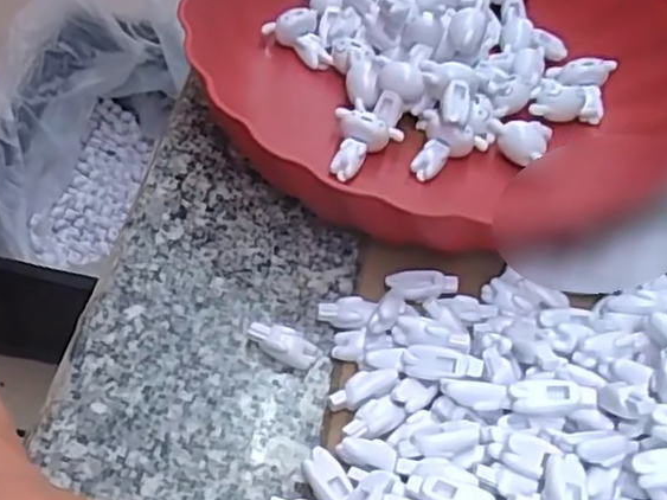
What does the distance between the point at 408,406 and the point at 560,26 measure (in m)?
0.268

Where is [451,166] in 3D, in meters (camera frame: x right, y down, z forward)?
(0.056, -0.039, 0.388)

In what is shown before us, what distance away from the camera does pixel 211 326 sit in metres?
0.310

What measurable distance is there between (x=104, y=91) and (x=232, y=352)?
108.1 cm

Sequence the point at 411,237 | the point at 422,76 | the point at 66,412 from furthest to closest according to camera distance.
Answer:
the point at 422,76, the point at 411,237, the point at 66,412

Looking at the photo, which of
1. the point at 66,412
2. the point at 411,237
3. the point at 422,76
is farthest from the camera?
the point at 422,76

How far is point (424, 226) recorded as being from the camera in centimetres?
30.6

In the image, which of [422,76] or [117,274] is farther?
[422,76]

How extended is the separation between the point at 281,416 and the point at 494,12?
0.934 feet

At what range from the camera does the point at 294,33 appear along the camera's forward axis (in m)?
0.424

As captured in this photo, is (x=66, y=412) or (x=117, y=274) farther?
(x=117, y=274)

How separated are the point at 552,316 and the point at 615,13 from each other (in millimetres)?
206

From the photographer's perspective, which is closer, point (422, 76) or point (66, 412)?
point (66, 412)

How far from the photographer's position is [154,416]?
10.98 inches

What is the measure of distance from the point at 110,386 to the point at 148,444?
1.15 inches

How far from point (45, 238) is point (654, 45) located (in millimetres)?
938

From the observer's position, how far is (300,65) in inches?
16.83

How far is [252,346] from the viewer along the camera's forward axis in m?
0.307

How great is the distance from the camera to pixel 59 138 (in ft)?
3.845

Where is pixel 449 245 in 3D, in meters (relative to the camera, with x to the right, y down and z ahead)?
(0.047, 0.000, 0.326)

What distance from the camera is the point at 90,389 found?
0.282m

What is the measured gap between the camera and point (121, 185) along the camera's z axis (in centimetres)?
131.8

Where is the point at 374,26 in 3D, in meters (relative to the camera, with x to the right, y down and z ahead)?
(0.019, -0.113, 0.417)
